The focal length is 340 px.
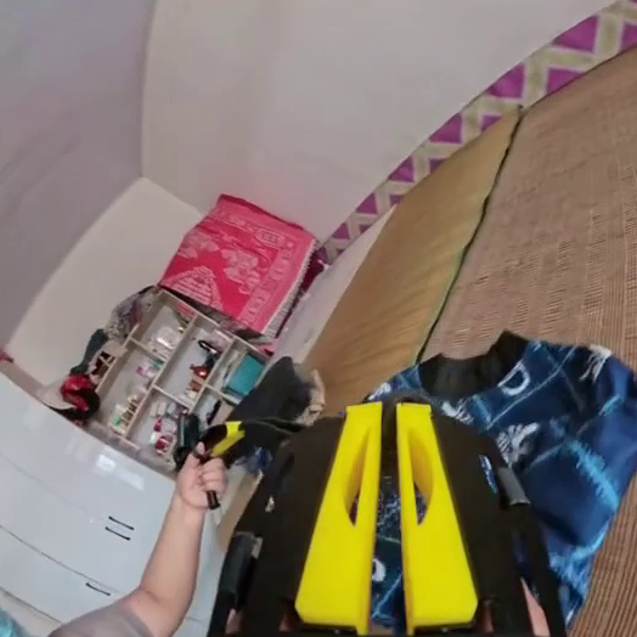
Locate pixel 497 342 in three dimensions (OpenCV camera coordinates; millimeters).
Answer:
(434, 43, 757)

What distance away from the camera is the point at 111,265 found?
522.6 cm

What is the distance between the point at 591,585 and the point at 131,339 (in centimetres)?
535.3

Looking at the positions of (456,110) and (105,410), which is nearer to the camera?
(456,110)

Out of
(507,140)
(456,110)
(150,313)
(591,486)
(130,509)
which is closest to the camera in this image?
(591,486)

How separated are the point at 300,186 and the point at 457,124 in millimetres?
2197

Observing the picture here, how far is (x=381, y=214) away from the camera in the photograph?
12.945ft

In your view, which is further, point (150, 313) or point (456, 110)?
point (150, 313)

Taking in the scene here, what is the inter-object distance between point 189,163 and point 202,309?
2.217 meters

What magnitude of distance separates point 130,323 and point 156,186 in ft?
8.538

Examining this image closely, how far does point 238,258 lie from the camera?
488.8 centimetres

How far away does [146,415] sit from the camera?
15.765ft

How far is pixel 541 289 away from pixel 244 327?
170.16 inches

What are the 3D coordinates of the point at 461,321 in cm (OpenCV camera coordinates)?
(44.9, -0.4, 102.7)

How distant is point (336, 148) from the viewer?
3596 millimetres

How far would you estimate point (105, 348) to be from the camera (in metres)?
4.526

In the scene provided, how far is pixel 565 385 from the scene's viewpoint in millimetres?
506

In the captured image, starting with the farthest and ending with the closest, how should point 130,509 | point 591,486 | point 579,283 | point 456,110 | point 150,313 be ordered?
point 150,313
point 130,509
point 456,110
point 579,283
point 591,486

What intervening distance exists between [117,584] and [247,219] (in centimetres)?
522.0

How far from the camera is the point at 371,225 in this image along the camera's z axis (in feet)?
13.656

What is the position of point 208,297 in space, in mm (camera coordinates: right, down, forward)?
(-1517, -333, 4738)

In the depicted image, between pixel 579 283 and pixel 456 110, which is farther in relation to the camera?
pixel 456 110

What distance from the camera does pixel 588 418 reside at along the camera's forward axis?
419 millimetres
